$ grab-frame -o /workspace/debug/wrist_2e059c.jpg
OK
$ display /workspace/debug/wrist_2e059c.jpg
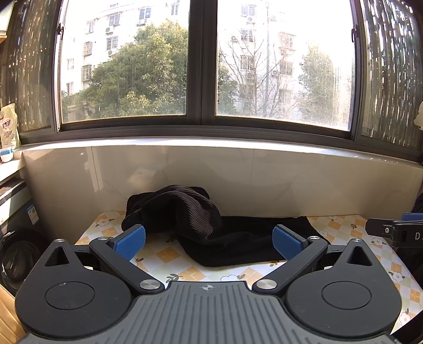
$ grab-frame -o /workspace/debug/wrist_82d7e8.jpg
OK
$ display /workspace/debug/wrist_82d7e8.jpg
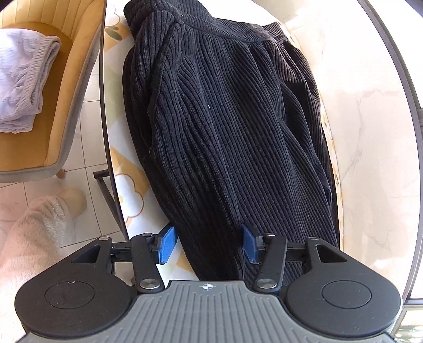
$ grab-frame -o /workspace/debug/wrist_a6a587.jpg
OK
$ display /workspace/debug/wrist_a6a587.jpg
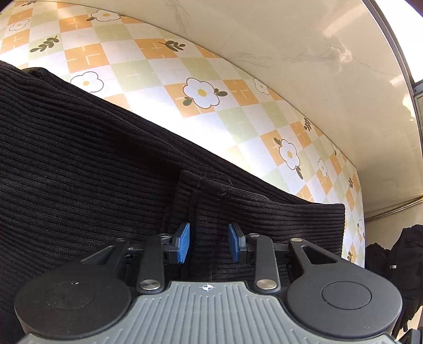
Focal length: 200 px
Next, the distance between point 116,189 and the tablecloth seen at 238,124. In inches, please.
7.7 inches
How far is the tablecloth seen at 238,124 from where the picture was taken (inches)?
11.0 inches
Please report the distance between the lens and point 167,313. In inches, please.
1.8 inches
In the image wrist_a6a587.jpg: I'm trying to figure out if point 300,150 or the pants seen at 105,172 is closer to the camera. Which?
the pants seen at 105,172
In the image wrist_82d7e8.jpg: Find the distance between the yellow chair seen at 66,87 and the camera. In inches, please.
8.4 inches
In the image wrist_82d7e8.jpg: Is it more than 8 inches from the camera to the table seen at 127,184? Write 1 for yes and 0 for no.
0
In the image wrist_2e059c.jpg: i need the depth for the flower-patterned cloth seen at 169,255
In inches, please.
15.3 inches
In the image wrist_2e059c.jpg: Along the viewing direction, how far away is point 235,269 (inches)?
14.1 inches
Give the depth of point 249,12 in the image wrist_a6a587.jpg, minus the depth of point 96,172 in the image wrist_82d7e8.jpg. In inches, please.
-17.8 inches
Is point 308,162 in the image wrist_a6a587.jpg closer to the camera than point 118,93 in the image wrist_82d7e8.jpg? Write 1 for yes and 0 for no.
0
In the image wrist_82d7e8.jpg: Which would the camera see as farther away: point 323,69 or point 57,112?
point 323,69
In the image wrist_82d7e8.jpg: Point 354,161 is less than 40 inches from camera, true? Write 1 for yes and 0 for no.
1
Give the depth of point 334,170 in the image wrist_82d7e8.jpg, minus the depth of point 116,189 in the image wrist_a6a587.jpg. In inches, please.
13.7 inches
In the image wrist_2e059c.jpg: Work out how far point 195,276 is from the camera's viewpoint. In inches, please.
13.4 inches
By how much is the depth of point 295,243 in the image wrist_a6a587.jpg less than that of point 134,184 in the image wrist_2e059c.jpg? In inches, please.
16.2 inches
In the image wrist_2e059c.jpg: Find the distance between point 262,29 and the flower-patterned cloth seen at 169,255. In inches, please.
25.1 inches
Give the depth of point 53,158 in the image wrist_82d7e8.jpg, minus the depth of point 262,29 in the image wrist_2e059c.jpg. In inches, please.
-7.2 inches
